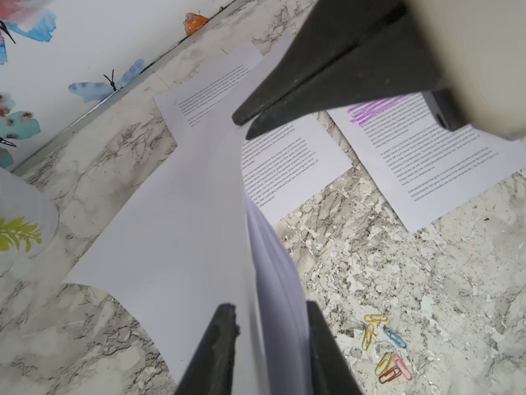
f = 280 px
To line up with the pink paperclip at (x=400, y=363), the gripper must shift right.
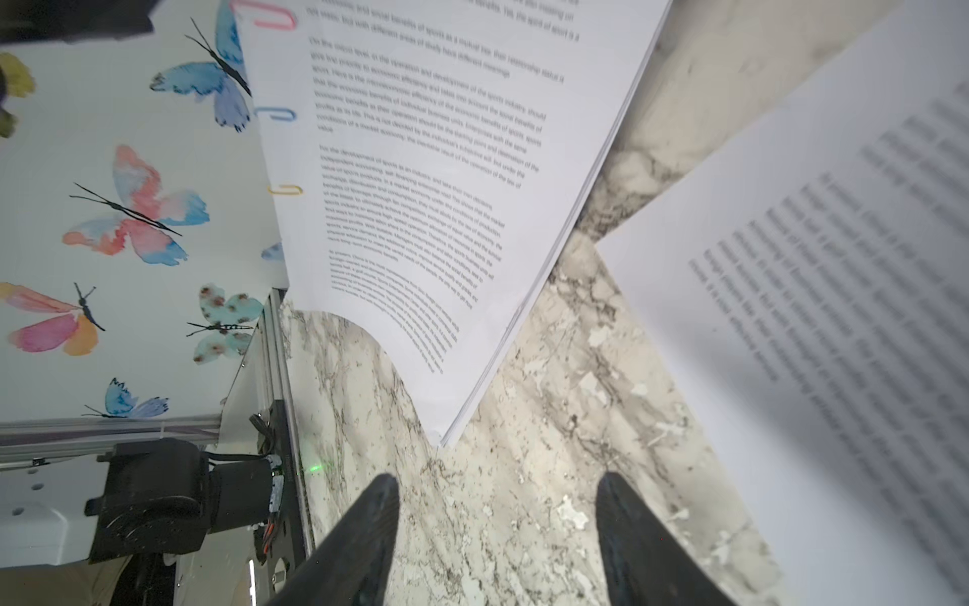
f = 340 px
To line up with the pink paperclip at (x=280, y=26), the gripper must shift left.
